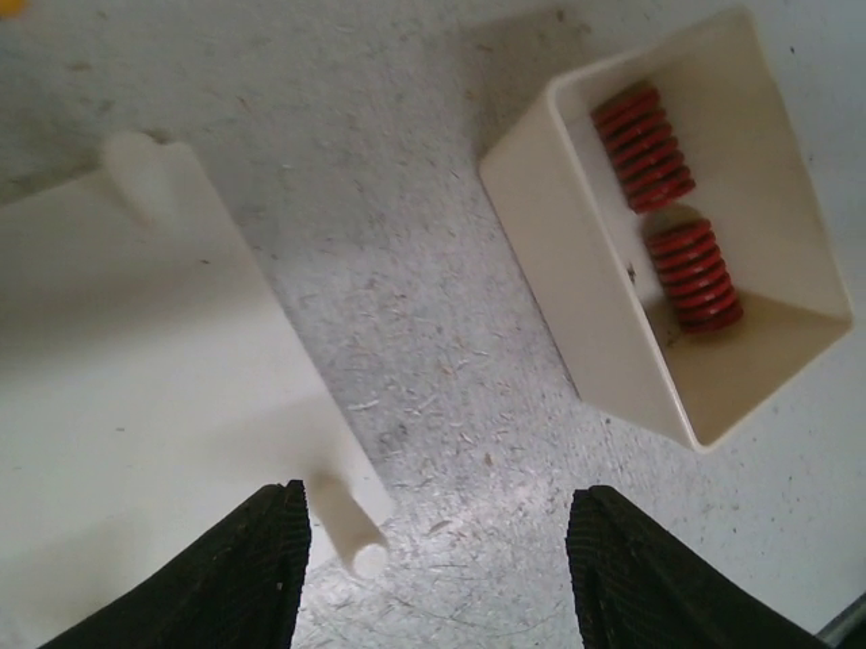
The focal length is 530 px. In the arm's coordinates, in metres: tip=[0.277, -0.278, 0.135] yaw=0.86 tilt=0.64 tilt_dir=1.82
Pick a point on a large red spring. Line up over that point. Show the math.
Large red spring: at (632, 127)
Spot straight below the gripper: (331, 439)
Offset right in the picture ≈ 0.134 m
Offset up in the picture ≈ 0.135 m
Picture right, in the arm's axes = (cos(yaw), sin(yaw)) = (cos(0.86), sin(0.86)) = (0.652, 0.758)
Picture up, in the arm's axes = (-sin(yaw), cos(yaw)) = (-0.758, 0.652)
Move = offset right * picture right + offset up * picture up = 0.134 * (0.652, 0.758) + 0.135 * (-0.758, 0.652) = (-0.015, 0.190) m
Goal = tip + move = (0.277, -0.278) + (-0.015, 0.190) = (0.262, -0.088) m
Distance to move = sqrt((-0.015)^2 + 0.190^2) = 0.191 m
Lined up before the move (within 0.02 m)? 0.191 >= 0.02, so no
